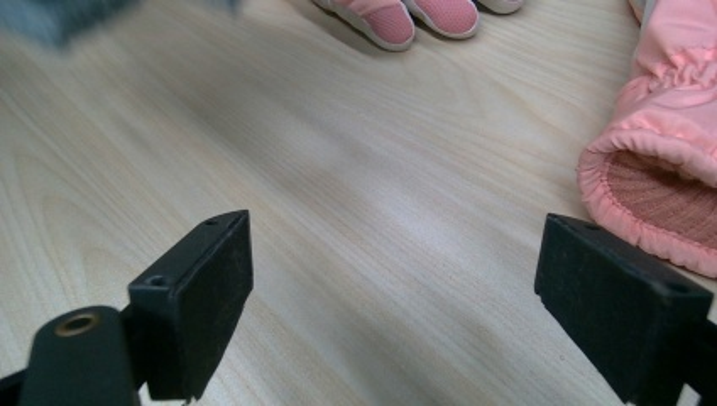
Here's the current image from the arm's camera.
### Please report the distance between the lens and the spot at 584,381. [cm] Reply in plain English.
11.5 cm.

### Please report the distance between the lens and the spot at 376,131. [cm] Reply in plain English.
17.6 cm.

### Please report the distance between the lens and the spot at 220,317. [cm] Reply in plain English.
7.5 cm.

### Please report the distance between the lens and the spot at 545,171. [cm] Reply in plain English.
15.6 cm.

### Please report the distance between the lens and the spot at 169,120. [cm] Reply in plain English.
19.3 cm.

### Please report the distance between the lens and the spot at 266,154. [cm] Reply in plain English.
17.5 cm.

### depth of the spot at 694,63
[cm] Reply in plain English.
12.7 cm, roughly.

